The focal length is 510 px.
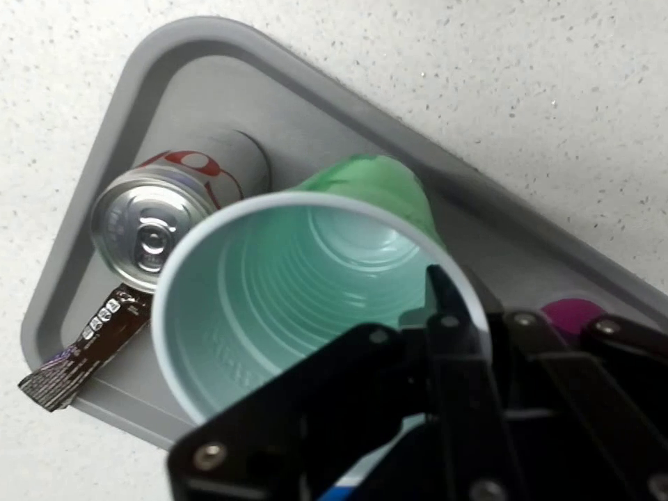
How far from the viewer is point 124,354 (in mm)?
385

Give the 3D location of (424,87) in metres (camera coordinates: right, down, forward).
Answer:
(0.051, -0.092, 0.286)

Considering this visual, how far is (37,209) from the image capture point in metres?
0.34

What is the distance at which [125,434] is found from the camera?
0.42 m

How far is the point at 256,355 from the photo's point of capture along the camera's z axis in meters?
0.18

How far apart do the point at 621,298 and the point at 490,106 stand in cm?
15.5

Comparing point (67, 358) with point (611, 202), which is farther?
point (67, 358)

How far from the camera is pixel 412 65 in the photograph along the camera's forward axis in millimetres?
281

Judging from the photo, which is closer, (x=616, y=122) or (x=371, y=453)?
(x=371, y=453)

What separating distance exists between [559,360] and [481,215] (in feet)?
0.72

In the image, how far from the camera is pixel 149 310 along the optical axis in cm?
34.6

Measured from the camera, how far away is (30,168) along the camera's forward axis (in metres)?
0.33

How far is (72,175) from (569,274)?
0.32m

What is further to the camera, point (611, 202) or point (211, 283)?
point (611, 202)

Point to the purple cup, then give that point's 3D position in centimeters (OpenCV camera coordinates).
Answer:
(569, 312), at (15.1, 4.0, 31.9)

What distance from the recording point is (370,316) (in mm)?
218

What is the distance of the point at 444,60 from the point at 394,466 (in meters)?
0.24

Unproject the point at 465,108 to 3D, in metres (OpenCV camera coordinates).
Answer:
(0.076, -0.081, 0.288)
